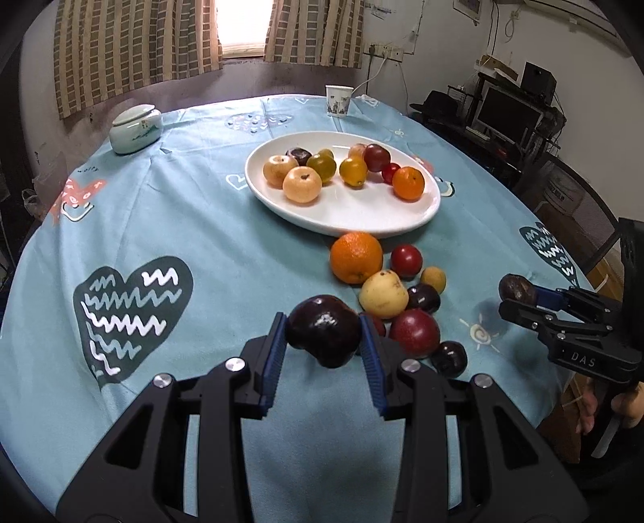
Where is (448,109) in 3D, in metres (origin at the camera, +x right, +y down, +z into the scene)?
(0.691, -0.799, 1.051)

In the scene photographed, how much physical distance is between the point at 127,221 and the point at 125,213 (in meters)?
0.025

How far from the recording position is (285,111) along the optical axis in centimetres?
55.8

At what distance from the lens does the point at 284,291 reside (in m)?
0.206

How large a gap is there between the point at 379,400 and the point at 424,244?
0.748 ft

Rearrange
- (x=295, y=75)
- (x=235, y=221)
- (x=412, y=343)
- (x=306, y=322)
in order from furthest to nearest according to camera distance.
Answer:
1. (x=295, y=75)
2. (x=235, y=221)
3. (x=412, y=343)
4. (x=306, y=322)

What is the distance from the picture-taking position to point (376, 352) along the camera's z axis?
8.7 centimetres

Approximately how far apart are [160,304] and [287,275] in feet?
0.390

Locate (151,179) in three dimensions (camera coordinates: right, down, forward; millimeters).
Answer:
(-270, -120, 310)

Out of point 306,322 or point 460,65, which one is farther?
point 460,65

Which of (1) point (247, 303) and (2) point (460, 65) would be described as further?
(2) point (460, 65)

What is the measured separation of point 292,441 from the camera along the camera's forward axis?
4.87 inches

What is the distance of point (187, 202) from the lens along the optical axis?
0.906 ft

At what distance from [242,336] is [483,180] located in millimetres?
497

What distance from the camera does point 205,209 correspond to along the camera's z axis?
27.0cm

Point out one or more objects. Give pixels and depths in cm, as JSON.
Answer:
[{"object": "yellow pear", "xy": [383, 295], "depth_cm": 17.8}, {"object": "dark purple plum", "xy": [324, 331], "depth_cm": 10.4}, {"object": "paper cup", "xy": [339, 101], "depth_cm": 53.5}, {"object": "white oval plate", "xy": [346, 209], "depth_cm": 28.5}, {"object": "red plum", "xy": [415, 333], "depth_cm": 15.8}, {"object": "white lidded jar", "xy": [136, 129], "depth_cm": 35.3}]

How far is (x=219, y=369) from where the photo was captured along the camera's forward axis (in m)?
0.071

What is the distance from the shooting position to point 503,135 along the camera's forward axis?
1058 mm
